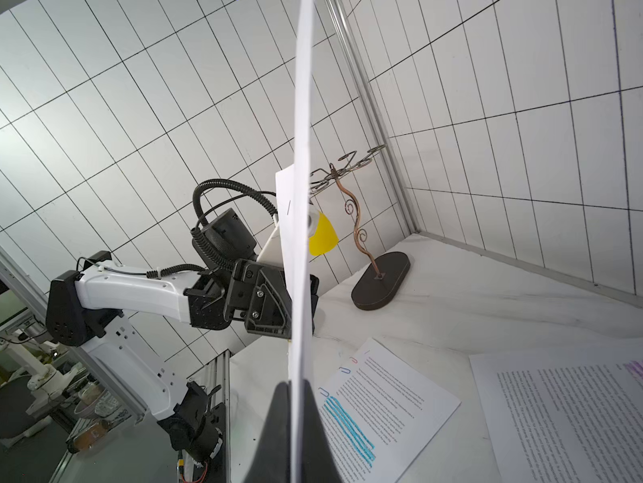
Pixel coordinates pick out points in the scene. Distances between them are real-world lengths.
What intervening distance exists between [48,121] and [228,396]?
0.746 m

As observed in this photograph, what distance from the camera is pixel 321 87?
2.517ft

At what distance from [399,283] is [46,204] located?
0.895 metres

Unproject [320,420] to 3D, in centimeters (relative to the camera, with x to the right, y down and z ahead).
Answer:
(-0.1, 4.5, 7.4)

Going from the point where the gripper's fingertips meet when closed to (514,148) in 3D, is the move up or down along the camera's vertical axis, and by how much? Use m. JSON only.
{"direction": "up", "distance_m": 0.207}

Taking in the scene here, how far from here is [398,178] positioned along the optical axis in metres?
0.900

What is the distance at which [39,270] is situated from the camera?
1.969 feet

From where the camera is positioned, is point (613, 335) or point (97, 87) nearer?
point (613, 335)

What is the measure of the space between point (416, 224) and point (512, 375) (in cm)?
56.5

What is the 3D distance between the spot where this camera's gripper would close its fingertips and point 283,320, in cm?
18.6

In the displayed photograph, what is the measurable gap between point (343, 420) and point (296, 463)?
50.4 centimetres

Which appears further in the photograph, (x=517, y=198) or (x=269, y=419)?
(x=517, y=198)

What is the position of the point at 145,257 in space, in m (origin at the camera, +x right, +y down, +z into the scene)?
(-0.480, 0.040, 0.686)

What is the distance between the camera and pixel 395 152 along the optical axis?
2.778ft

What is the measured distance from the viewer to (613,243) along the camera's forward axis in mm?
480

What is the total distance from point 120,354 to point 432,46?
784 mm

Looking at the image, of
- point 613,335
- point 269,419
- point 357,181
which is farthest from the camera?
point 357,181

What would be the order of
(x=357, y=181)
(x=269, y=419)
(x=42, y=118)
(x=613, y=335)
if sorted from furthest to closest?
(x=357, y=181) → (x=42, y=118) → (x=613, y=335) → (x=269, y=419)

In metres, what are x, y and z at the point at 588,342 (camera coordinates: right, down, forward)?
(0.391, 0.139, 0.445)

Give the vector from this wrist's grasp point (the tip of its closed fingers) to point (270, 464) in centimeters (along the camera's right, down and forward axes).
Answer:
(-0.2, -0.4, -3.5)

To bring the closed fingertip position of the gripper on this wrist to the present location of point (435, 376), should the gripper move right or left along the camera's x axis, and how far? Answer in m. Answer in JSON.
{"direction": "right", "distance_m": 0.204}

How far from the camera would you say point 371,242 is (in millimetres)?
931

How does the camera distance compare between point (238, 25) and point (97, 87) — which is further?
point (238, 25)

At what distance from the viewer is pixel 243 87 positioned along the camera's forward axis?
0.694 m

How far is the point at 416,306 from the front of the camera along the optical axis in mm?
651

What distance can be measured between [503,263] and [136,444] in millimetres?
1000

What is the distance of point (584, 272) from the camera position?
0.546m
